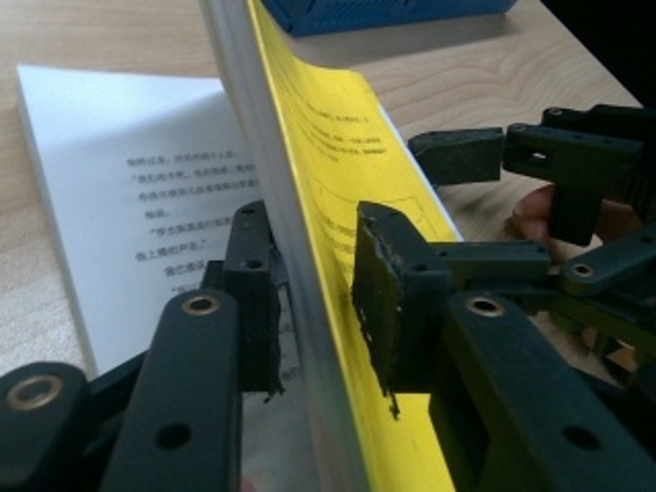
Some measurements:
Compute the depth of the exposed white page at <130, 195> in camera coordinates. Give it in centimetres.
14.0 cm
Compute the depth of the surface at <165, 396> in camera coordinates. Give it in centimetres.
5.5 cm
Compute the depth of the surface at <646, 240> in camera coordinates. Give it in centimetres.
14.1 cm
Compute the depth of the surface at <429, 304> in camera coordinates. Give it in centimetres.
8.0 cm
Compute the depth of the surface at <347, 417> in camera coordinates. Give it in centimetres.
8.7 cm
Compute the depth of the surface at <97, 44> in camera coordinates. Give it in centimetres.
16.7 cm
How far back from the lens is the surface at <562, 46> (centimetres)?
41.2 cm
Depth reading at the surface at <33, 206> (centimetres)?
12.6 cm
